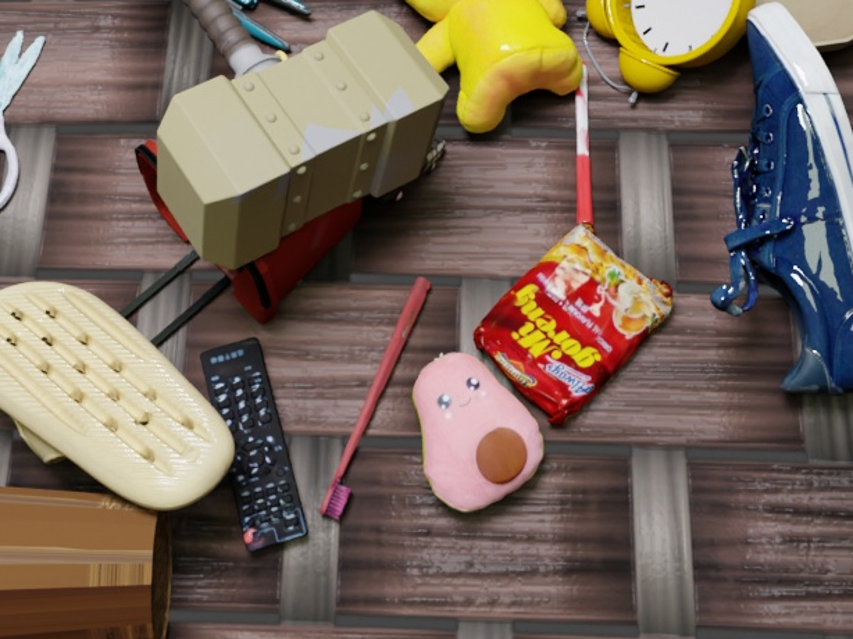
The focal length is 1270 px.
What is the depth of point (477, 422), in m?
0.889
